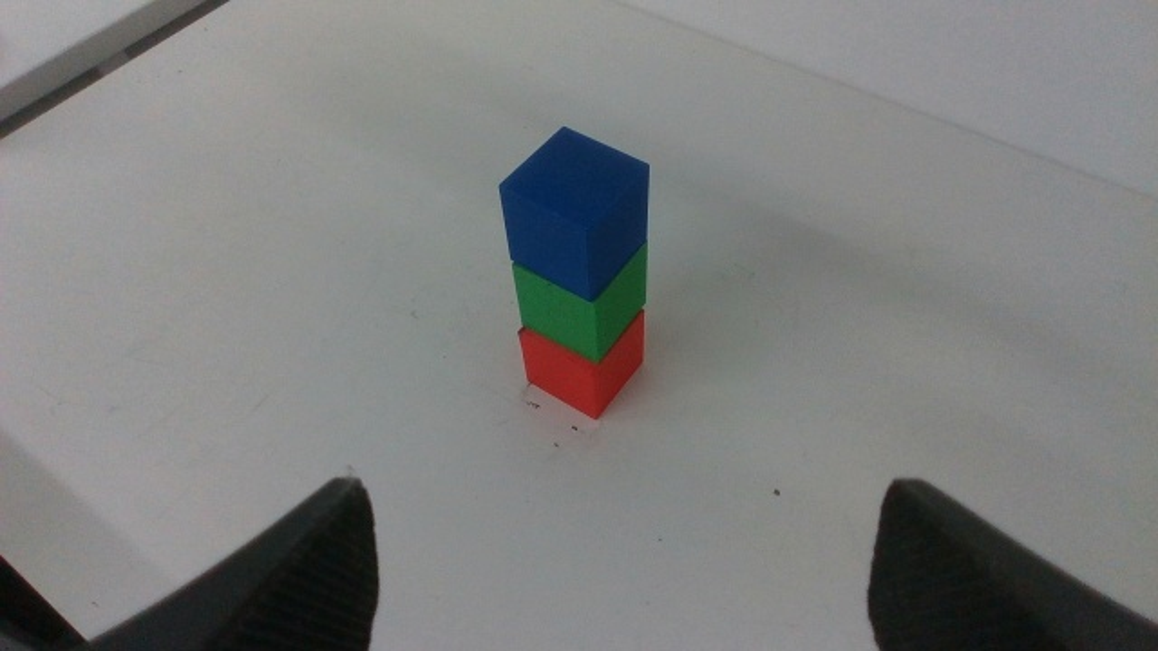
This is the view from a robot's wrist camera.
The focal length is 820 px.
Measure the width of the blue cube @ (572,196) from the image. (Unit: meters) The blue cube @ (572,196): about 0.074 m.
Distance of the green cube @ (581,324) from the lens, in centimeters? Maybe 40.8 cm.
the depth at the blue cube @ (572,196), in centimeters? The camera is 36.2 cm from the blue cube @ (572,196).
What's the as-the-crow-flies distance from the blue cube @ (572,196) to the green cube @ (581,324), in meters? Best guess: 0.073 m.
